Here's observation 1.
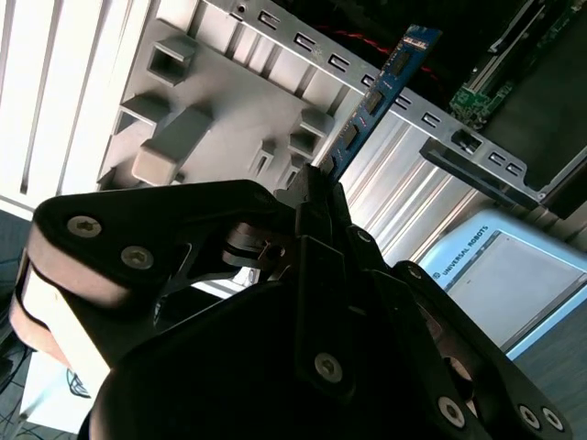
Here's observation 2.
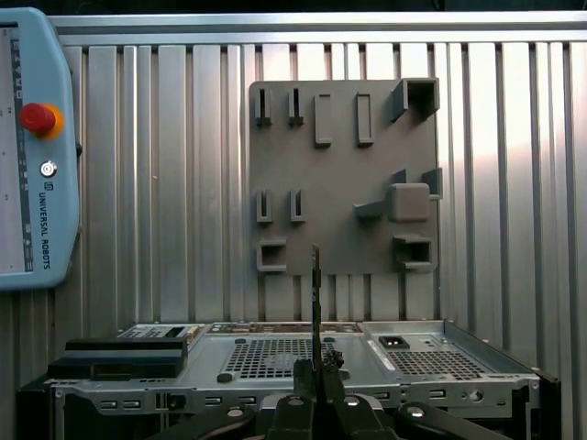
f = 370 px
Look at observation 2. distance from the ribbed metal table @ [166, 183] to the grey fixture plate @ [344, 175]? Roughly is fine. Roughly 20 cm.
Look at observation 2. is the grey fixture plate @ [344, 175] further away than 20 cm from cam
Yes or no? Yes.
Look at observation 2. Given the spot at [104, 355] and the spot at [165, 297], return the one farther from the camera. The spot at [165, 297].
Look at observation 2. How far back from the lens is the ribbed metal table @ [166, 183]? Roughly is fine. Roughly 41 cm.
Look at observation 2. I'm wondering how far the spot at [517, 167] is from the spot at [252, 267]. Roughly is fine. Roughly 32 cm.
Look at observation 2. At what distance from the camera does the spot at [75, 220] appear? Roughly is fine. Roughly 38 cm.
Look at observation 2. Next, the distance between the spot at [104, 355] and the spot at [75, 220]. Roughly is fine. Roughly 17 cm.
